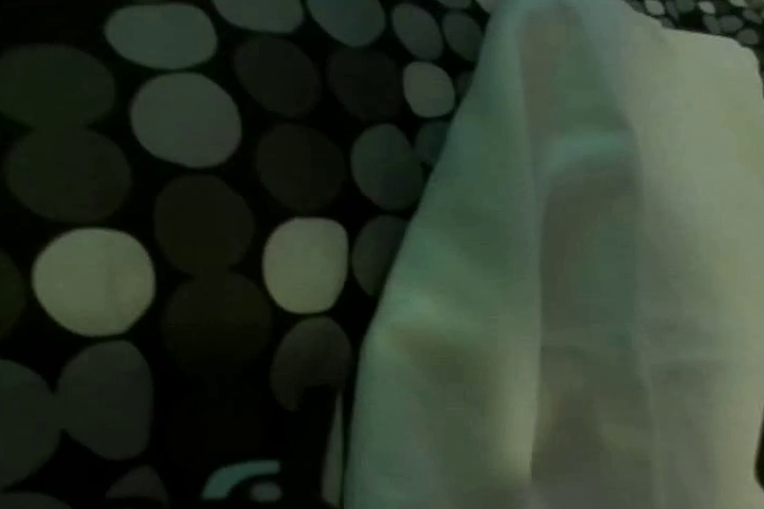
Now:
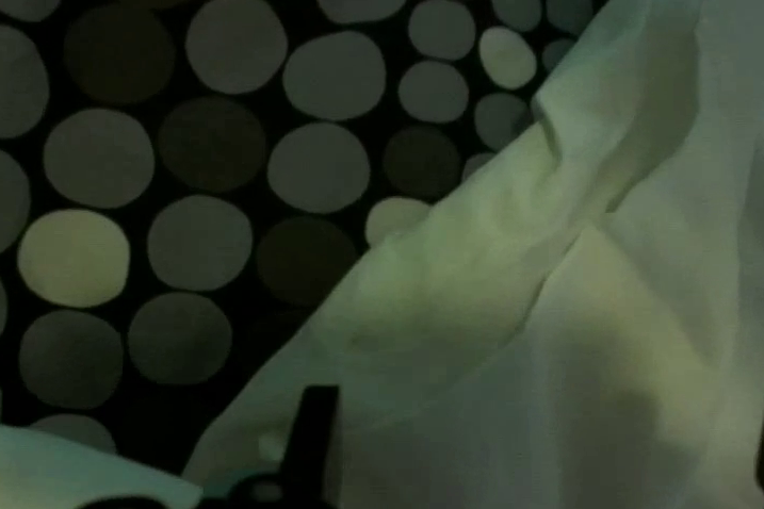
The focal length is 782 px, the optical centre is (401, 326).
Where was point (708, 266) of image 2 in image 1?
out of view
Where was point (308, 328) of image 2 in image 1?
out of view
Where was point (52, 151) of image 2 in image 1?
out of view
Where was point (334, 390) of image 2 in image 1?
on the gripper
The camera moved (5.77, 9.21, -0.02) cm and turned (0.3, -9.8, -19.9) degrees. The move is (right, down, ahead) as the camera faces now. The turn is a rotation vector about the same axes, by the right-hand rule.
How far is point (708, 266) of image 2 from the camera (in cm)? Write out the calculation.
Match in image 1: out of view, so can't triangulate
Estimated depth ≈ 23.0 cm
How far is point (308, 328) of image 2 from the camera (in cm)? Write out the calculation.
Match in image 1: out of view, so can't triangulate
Estimated depth ≈ 20.8 cm
